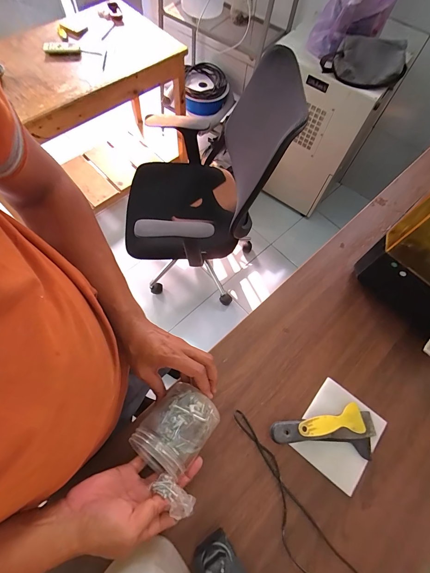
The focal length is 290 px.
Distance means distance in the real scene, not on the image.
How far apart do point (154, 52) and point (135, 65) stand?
10.0 centimetres

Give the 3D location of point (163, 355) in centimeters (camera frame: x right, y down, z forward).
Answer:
(-7.5, 10.0, 41.6)

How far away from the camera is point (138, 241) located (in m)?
1.126

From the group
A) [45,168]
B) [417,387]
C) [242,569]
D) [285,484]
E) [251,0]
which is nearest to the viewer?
[45,168]

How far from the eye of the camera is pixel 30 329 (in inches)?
9.92

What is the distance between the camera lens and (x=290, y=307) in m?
0.582

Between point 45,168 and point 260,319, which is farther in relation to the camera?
point 260,319

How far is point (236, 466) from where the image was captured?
1.551ft

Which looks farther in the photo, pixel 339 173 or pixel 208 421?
pixel 339 173

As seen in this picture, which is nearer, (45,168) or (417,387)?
(45,168)

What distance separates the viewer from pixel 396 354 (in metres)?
0.539

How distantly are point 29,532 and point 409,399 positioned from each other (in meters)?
0.587

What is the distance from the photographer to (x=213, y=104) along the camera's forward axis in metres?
1.566

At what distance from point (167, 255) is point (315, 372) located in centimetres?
75.4

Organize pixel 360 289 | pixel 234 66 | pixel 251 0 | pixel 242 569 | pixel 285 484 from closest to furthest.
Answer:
pixel 242 569
pixel 285 484
pixel 360 289
pixel 251 0
pixel 234 66

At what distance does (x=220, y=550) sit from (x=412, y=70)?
1609 mm

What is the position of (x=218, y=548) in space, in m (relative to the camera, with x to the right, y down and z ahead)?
(0.005, 0.360, 0.391)

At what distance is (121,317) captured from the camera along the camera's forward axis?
433 mm

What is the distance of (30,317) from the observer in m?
0.253

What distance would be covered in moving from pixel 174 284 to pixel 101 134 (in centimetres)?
92.8

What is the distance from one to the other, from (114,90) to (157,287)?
2.724ft

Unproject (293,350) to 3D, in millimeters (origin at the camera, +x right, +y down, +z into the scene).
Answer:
(152, 122, 549)

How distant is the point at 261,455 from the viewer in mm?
476
